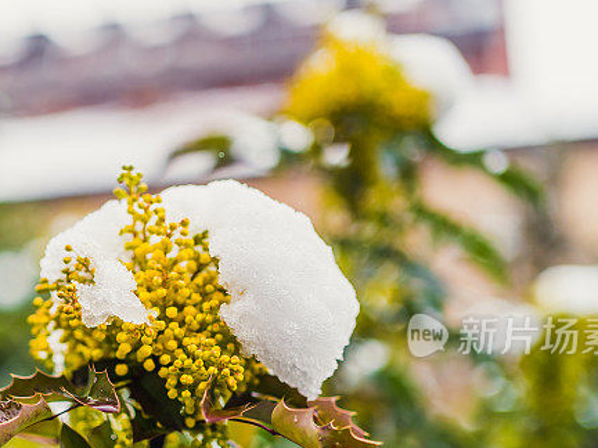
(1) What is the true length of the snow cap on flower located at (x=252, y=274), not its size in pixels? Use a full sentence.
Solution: The longest measurement of the snow cap on flower located at (x=252, y=274) is around 87 millimeters.
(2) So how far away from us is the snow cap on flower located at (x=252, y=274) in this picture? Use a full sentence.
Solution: Seen from the camera, the snow cap on flower located at (x=252, y=274) lies at a depth of 291 millimeters.
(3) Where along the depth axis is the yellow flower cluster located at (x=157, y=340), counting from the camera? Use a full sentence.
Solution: Seen from the camera, the yellow flower cluster located at (x=157, y=340) lies at a depth of 290 millimeters.
